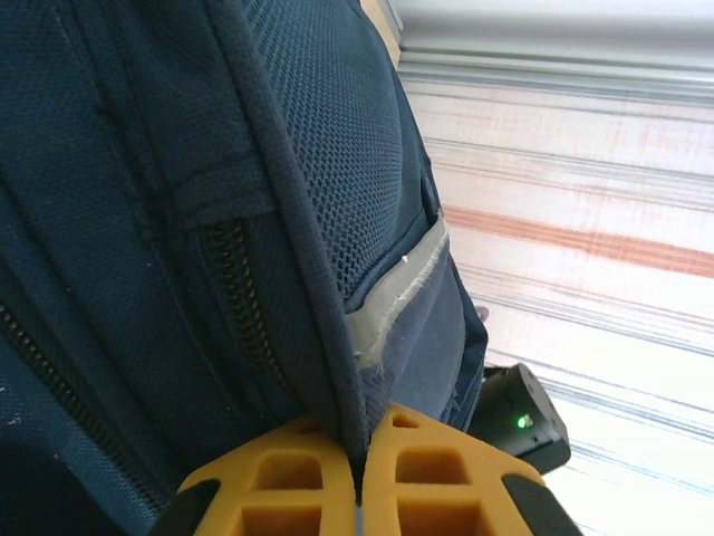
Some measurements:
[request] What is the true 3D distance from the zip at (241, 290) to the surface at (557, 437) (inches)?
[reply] 11.5
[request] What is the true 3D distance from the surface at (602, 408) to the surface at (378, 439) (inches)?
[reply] 26.8
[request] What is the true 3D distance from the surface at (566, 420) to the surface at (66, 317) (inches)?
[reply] 28.0
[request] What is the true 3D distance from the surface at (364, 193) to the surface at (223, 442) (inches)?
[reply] 2.2
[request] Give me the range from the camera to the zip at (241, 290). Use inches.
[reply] 2.7
